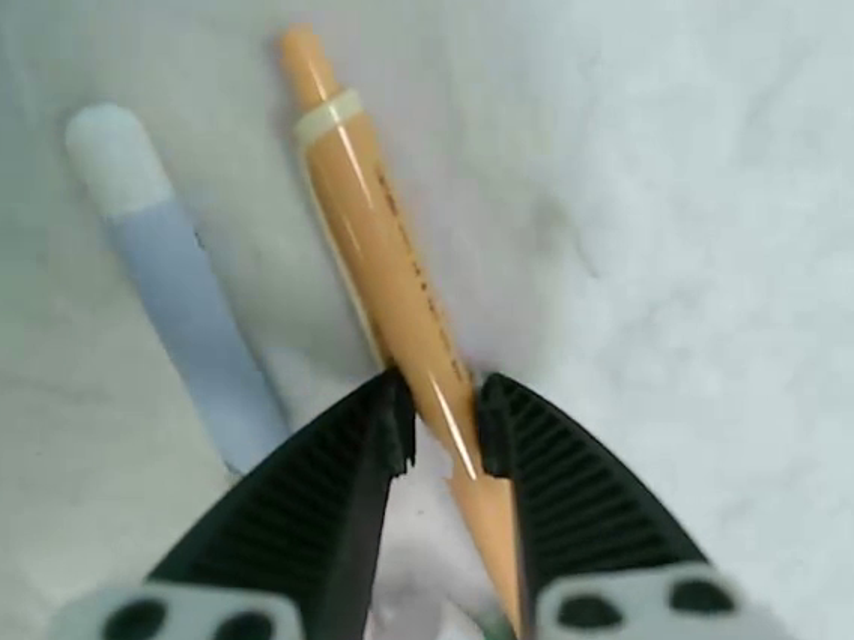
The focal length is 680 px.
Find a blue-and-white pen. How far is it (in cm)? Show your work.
Pixel: (187, 299)
Edge pixels: (141, 303), (211, 268)
Span in pixels = sqrt((211 - 141)**2 + (303 - 268)**2) = 78 px
Physical span ~ 1.3 cm
Depth = focal length * physical span / span in pixels = 680 * 1.3 / 78 = 11.3 cm
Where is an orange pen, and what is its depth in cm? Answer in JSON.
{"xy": [370, 224], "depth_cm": 11.5}
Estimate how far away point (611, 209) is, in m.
0.118
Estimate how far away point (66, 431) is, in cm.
13.7
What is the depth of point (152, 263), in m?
0.116
